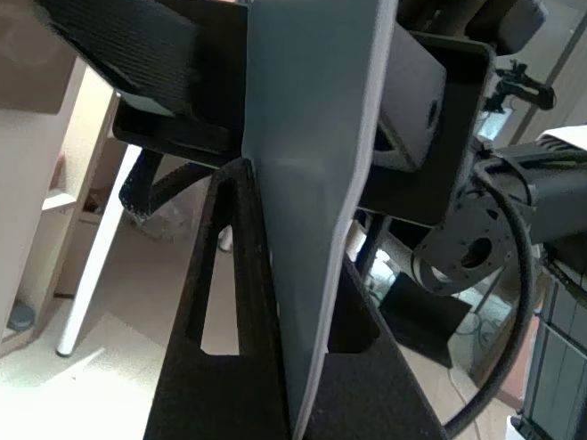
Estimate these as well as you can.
- what is distance of the surface at (53, 146) to the camera
In meters, please. Leave out the unit.
= 0.42
- Figure out whether the surface at (142, 371) or the surface at (61, 135) is nearer the camera.
= surface at (61, 135)
- At what distance from the camera does the surface at (135, 280) appear in meters? Leave out the unit.
= 1.85
- the surface at (527, 103) vs the surface at (176, 216), which is further away
= surface at (527, 103)
- From the camera, how far is the surface at (452, 130) in meters? Leave out the unit.
= 0.17
